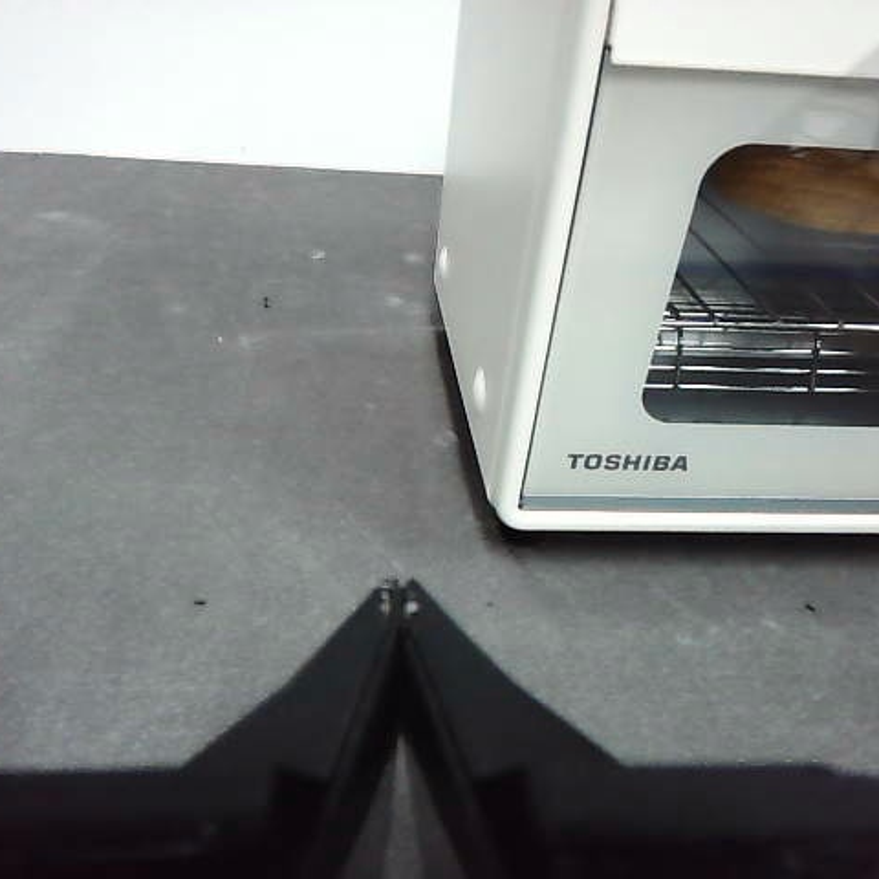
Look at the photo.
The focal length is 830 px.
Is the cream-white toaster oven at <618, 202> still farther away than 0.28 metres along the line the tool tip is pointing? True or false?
False
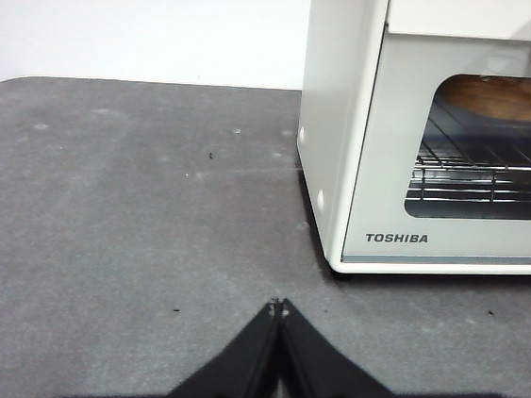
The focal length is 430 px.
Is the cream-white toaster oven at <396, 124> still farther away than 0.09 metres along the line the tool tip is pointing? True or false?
True
